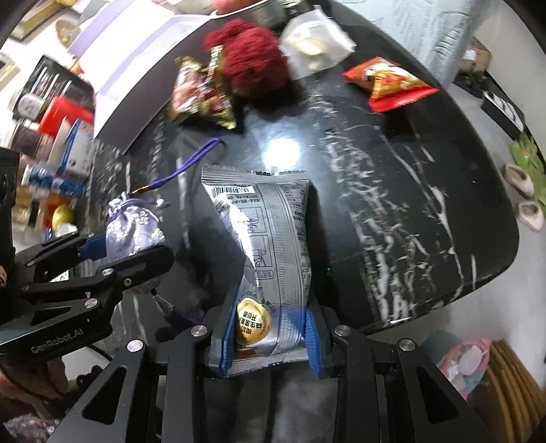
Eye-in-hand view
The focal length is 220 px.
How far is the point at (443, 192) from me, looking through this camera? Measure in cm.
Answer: Its depth is about 11.5 cm.
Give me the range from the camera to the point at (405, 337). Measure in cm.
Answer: Roughly 10.8 cm.
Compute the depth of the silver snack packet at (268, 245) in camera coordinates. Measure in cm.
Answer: Around 8.5 cm.
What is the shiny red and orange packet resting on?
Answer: It is resting on the black marbled table.
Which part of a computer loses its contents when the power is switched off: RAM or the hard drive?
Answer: RAM
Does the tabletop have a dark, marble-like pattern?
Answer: Yes, it does.
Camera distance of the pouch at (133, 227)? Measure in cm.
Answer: The pouch at (133, 227) sits about 11.3 cm away.
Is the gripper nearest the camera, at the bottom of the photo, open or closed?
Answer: The gripper is closed around a silver packet.
